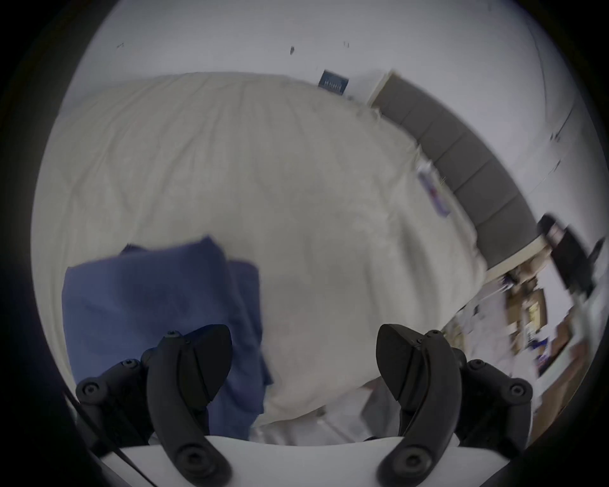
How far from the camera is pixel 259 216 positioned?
0.223 metres

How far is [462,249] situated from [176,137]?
2.654 ft

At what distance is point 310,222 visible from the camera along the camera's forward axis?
0.828ft

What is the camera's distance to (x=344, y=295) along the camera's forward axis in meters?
0.223

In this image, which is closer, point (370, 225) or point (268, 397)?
point (268, 397)

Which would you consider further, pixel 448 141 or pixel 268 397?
pixel 448 141

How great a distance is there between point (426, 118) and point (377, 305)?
0.884 meters

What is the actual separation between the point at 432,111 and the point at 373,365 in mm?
977

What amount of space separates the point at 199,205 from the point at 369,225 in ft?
0.880

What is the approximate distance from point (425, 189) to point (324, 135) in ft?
1.301

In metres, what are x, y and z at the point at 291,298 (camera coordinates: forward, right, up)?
(0.194, -0.016, -0.061)

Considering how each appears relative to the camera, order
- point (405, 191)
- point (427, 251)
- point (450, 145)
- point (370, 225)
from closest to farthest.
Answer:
point (370, 225) < point (427, 251) < point (405, 191) < point (450, 145)

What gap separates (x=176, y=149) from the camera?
0.695 ft

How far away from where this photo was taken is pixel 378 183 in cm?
38.5

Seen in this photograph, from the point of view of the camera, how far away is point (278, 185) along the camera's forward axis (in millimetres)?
259

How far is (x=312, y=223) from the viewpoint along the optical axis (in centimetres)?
25.3

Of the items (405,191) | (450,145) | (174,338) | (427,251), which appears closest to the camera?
(174,338)

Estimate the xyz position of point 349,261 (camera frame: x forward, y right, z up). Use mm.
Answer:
(250, 63, -25)

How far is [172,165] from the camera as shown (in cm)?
19.8

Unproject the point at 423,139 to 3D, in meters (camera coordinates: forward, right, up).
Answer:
(0.618, 0.544, 0.482)

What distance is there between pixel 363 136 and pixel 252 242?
0.532 metres

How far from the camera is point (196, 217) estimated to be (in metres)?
0.186

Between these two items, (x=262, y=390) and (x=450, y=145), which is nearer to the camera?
(x=262, y=390)
